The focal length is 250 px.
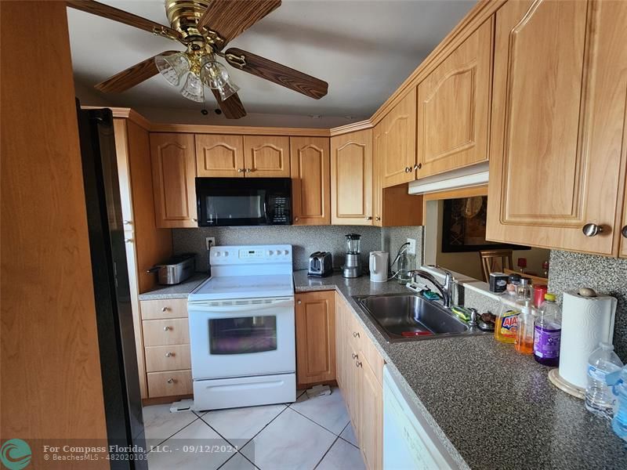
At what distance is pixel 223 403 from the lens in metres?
1.85

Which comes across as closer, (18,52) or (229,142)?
(18,52)

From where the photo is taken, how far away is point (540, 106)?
66cm

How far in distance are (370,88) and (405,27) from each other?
2.17 feet

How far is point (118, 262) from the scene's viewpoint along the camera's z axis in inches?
32.0

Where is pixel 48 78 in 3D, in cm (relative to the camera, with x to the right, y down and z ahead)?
(-52, -31, 50)

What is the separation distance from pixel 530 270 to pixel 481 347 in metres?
1.54

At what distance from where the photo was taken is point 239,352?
1.85 metres

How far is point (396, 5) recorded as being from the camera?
1120 millimetres

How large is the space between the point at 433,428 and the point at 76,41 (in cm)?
232

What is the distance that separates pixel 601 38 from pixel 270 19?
1209mm

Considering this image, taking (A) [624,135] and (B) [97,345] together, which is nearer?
(A) [624,135]

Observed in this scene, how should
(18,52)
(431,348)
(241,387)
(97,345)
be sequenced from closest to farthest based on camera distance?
(18,52)
(97,345)
(431,348)
(241,387)

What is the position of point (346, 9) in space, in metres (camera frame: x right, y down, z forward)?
(0.15, -1.02, 1.14)

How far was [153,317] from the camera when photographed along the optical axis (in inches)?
73.2

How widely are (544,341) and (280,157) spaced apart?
1.94 m

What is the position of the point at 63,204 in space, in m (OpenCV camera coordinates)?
(-0.52, -0.06, 0.52)

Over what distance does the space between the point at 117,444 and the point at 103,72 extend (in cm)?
211

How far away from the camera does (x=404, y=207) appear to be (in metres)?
1.84

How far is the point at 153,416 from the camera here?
1840 mm

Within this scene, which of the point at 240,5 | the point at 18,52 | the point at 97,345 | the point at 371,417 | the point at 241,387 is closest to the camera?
the point at 18,52

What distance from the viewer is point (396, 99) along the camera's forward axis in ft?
4.86
